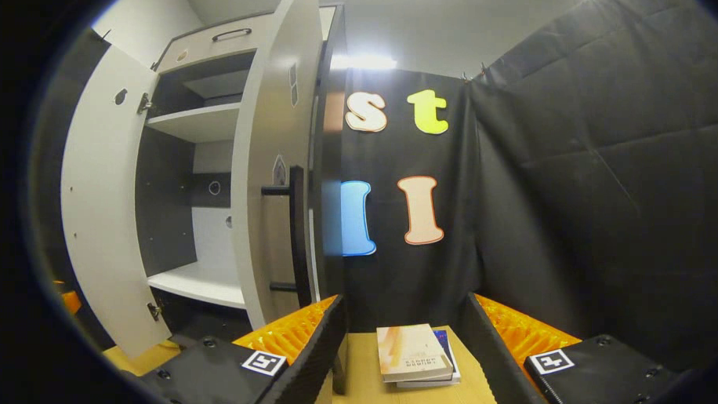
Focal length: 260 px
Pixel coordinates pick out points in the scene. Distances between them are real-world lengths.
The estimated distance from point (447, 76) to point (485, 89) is 29.0cm.
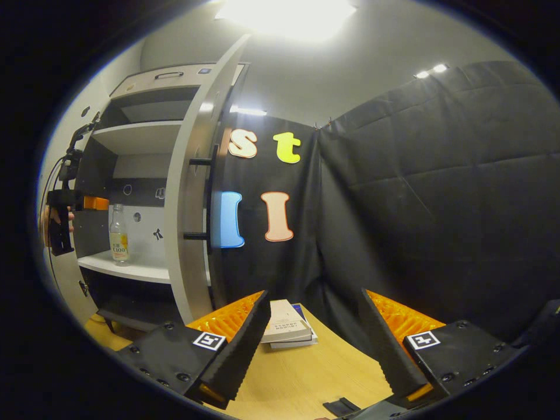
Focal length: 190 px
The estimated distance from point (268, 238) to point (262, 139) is 72.0cm.
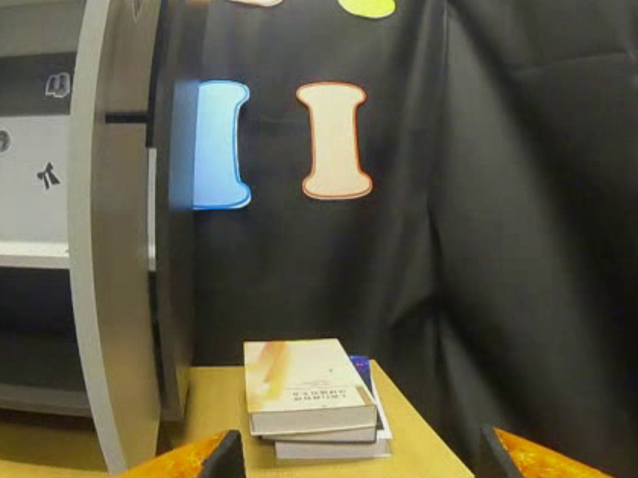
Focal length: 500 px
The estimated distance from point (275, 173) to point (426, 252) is 44.4cm.
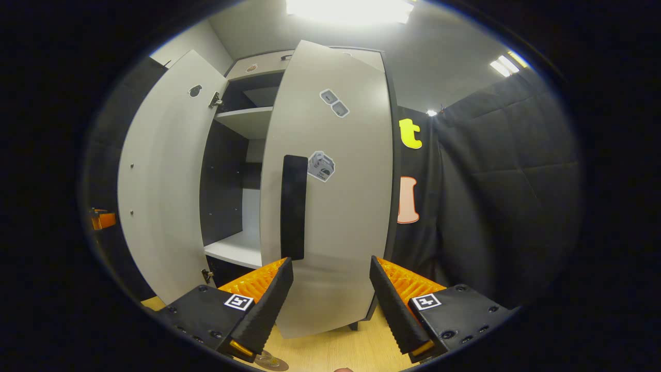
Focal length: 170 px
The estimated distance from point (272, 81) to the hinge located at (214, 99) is 21.0cm.
